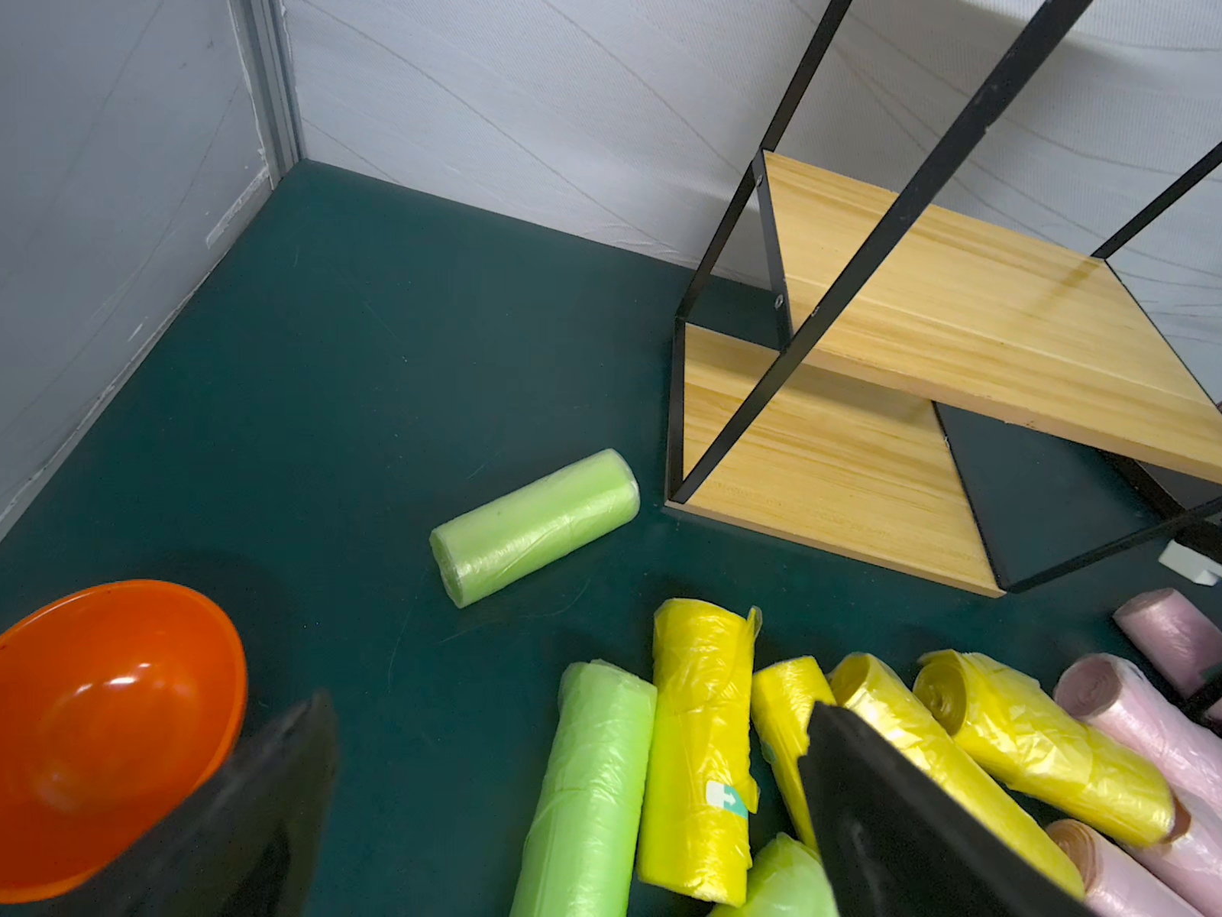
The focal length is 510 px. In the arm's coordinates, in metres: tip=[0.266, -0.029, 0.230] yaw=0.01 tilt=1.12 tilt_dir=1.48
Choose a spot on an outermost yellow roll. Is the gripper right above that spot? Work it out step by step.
Outermost yellow roll: pixel (1050, 756)
Spot straight below the gripper: (479, 814)
Offset right in the image ≈ 0.330 m
Offset up in the image ≈ 0.028 m
Image right, in the arm's axes = (cos(yaw), sin(yaw)) = (cos(0.01), sin(0.01)) = (1.000, 0.010)
Image up, in the arm's axes = (-sin(yaw), cos(yaw)) = (-0.010, 1.000)
Move = offset right × image right + offset up × image up = 0.330 × (1.000, 0.010) + 0.028 × (-0.010, 1.000) = (0.330, 0.031) m
Goal = tip + move = (0.266, -0.029) + (0.330, 0.031) = (0.596, 0.002) m
Distance to move = √(0.330² + 0.031²) = 0.331 m
Lined up (within 0.02 m)? 0.331 ≥ 0.02, so no
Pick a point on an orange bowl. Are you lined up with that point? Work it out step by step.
Orange bowl: pixel (88, 720)
Spot straight below the gripper: (479, 814)
Offset right in the image ≈ -0.186 m
Offset up in the image ≈ 0.030 m
Image right, in the arm's axes = (cos(yaw), sin(yaw)) = (cos(0.01), sin(0.01)) = (1.000, 0.010)
Image up, in the arm's axes = (-sin(yaw), cos(yaw)) = (-0.010, 1.000)
Move = offset right × image right + offset up × image up = -0.186 × (1.000, 0.010) + 0.030 × (-0.010, 1.000) = (-0.186, 0.028) m
Goal = tip + move = (0.266, -0.029) + (-0.186, 0.028) = (0.080, -0.001) m
Distance to move = √((-0.186)² + 0.028²) = 0.188 m
Lined up (within 0.02 m)? 0.188 ≥ 0.02, so no
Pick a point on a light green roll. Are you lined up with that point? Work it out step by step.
Light green roll: pixel (577, 504)
Spot straight below the gripper: (479, 814)
Offset right in the image ≈ 0.042 m
Offset up in the image ≈ 0.155 m
Image right, in the arm's axes = (cos(yaw), sin(yaw)) = (cos(0.01), sin(0.01)) = (1.000, 0.010)
Image up, in the arm's axes = (-sin(yaw), cos(yaw)) = (-0.010, 1.000)
Move = offset right × image right + offset up × image up = 0.042 × (1.000, 0.010) + 0.155 × (-0.010, 1.000) = (0.040, 0.155) m
Goal = tip + move = (0.266, -0.029) + (0.040, 0.155) = (0.306, 0.126) m
Distance to move = √(0.040² + 0.155²) = 0.160 m
Lined up (within 0.02 m)? 0.160 ≥ 0.02, so no
